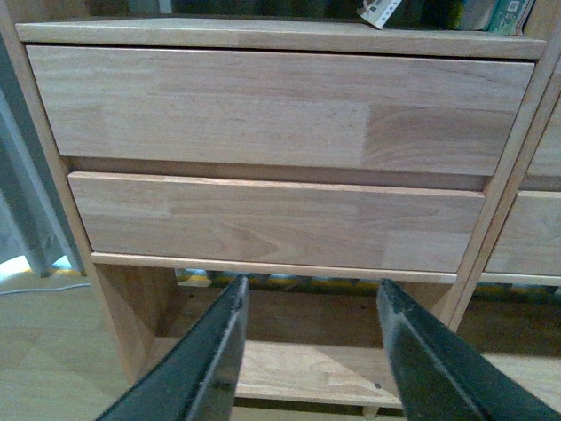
What is the depth value of the spot at (116,252)? Roughly is fine.
Approximately 52 cm.
distance from camera to the spot at (134,180)? Roughly is fine.
Approximately 45 cm.
i need the depth for the spot at (305,403)
Roughly is fine.
Approximately 78 cm.
How far away from the viewer does the spot at (208,38) sit? Roughly is fine.
Approximately 36 cm.
Find the distance between the spot at (383,89) and the camera. Roughly is fine.
Approximately 38 cm.
Quick one: depth of the spot at (337,137)? Roughly is fine.
Approximately 41 cm.
How far is the spot at (329,84) from where the picture was taken? Roughly is fine.
Approximately 38 cm.
